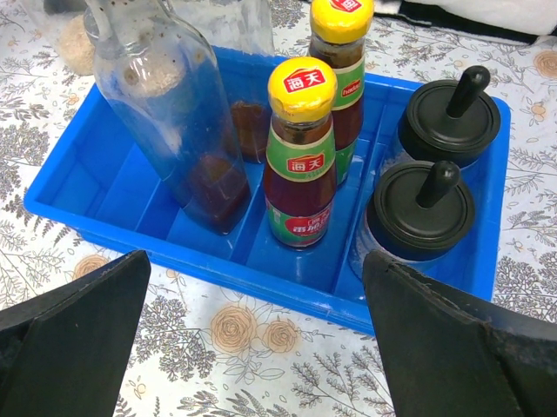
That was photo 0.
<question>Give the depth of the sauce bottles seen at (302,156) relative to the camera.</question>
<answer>Its depth is about 21.0 cm.</answer>
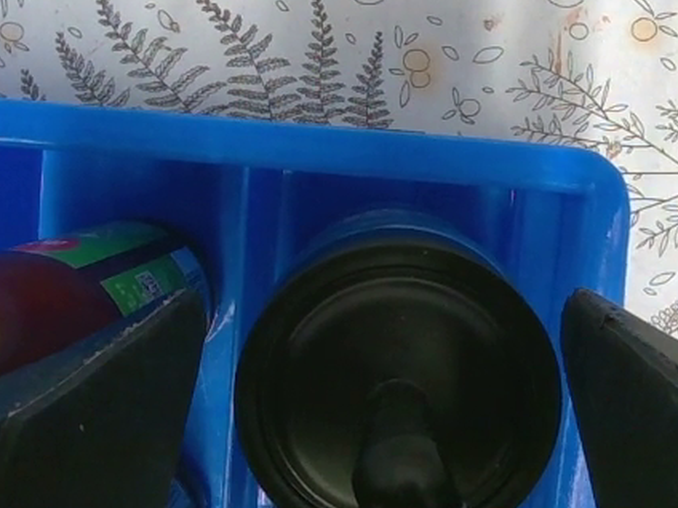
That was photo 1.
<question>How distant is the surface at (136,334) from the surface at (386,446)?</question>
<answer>Just about 4.7 cm.</answer>
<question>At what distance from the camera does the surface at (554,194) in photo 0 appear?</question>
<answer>36.0 cm, roughly.</answer>
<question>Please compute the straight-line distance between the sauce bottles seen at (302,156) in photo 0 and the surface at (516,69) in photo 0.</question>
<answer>~34.3 cm</answer>
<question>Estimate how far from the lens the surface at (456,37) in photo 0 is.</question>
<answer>Looks like 44.3 cm.</answer>
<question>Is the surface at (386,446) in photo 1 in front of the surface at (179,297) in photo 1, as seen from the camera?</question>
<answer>yes</answer>
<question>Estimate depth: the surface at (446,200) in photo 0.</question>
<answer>About 23.7 cm from the camera.</answer>
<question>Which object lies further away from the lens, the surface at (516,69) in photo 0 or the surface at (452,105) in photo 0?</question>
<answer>The surface at (516,69) in photo 0 is the farther one.</answer>
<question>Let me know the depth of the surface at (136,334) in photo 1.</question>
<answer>It's roughly 11.7 cm from the lens.</answer>
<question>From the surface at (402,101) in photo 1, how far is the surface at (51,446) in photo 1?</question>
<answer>Approximately 17.4 cm.</answer>
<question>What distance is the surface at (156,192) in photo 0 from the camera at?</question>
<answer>31.2 cm from the camera.</answer>
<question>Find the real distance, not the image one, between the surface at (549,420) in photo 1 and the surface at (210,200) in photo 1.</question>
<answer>Around 14.4 cm, point to point.</answer>
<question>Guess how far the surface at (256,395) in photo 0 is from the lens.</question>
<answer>It's about 30.1 cm away.</answer>
